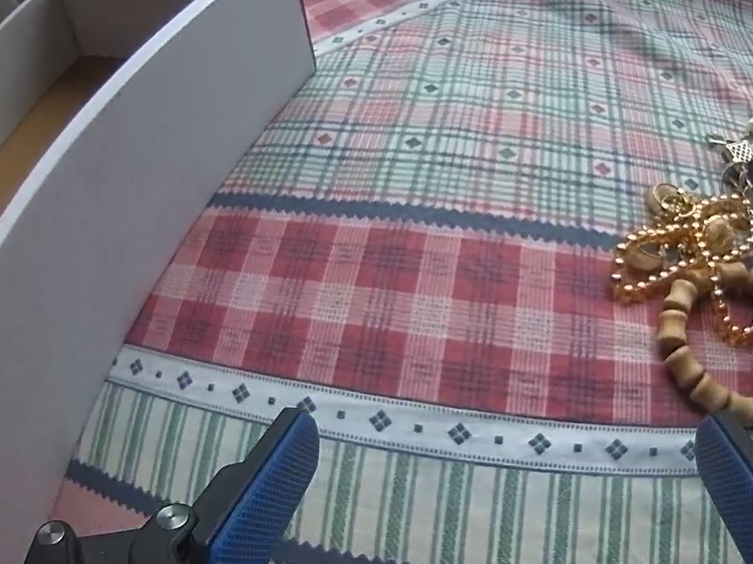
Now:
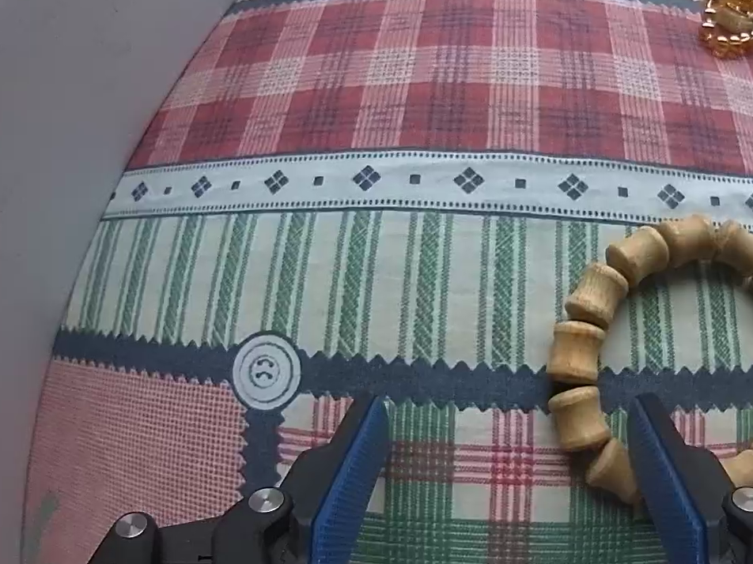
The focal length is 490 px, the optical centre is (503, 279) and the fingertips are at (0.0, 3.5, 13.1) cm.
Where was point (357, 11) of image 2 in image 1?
[312, 234]
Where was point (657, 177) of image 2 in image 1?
[531, 427]
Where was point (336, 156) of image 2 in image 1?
[285, 382]
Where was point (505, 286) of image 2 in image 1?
[398, 506]
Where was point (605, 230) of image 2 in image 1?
[479, 470]
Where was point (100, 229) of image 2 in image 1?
[105, 388]
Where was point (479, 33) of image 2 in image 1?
[407, 278]
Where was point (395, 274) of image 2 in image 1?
[320, 487]
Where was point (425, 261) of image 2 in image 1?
[343, 480]
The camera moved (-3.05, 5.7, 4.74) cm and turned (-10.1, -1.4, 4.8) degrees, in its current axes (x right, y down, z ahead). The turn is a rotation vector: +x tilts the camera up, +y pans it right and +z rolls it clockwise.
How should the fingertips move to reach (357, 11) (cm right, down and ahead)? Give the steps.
Match in image 1: (312, 234)
Lens distortion: too large to triangulate
Estimated depth ≈ 17.4 cm
Right of the camera ≈ -6.1 cm
Down from the camera ≈ -11.1 cm
From the fingertips = (right, down, depth) - fingertips = (-6.1, -11.1, 17.4) - (0.0, 3.5, 13.1) = (-6.1, -14.6, 4.3) cm
If I closed now, would that point be between the fingertips? no
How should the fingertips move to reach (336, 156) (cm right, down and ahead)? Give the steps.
Match in image 1: (285, 382)
Lens distortion: too large to triangulate
Estimated depth ≈ 15.0 cm
Right of the camera ≈ -5.5 cm
Down from the camera ≈ -4.0 cm
From the fingertips = (right, down, depth) - fingertips = (-5.5, -4.0, 15.0) - (0.0, 3.5, 13.1) = (-5.5, -7.5, 1.9) cm
If I closed now, would that point be between the fingertips? no
